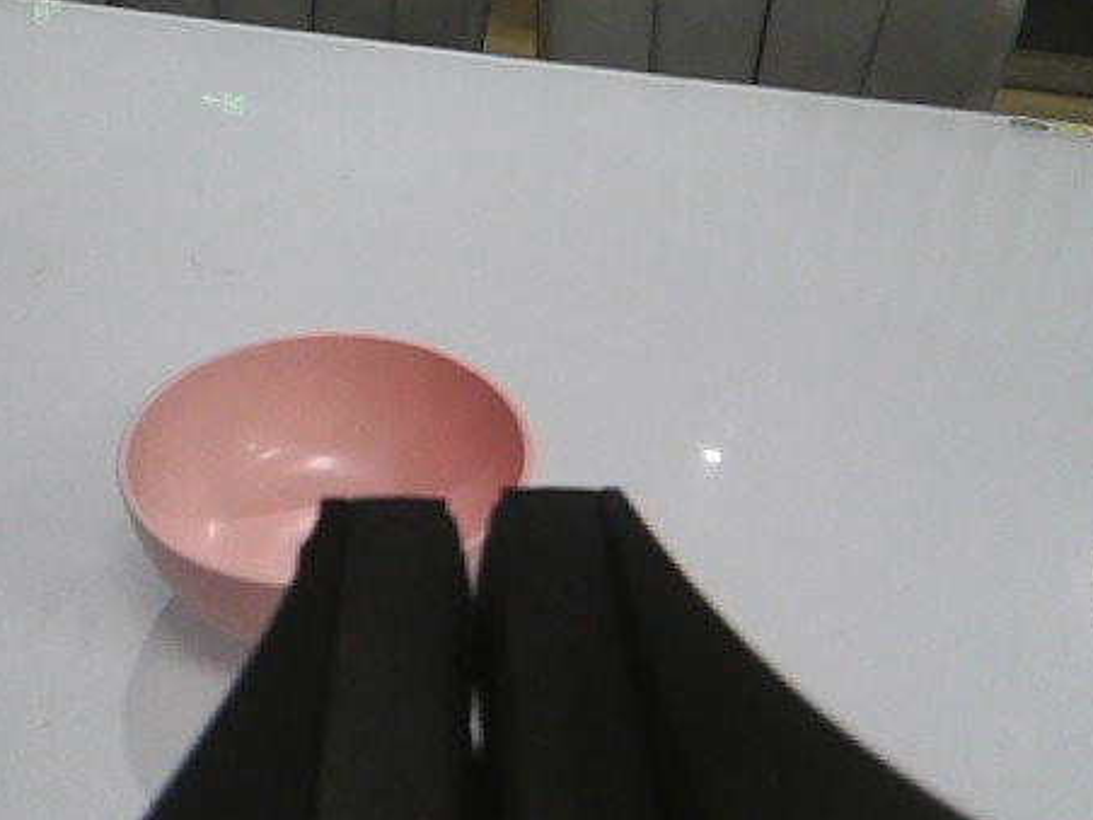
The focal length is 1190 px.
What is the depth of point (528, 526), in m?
0.102
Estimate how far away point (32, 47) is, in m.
0.895
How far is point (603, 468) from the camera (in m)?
0.478
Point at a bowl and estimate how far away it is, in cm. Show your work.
Pixel: (284, 424)
Edges: (139, 529), (510, 403)
Size in the image = √((510 - 139)² + (529 - 403)²) = 392 px
Actual size ≈ 13.1 cm
Distance = focal length × actual size / size in the image = 1190 × 13.1 / 392 = 39.8 cm
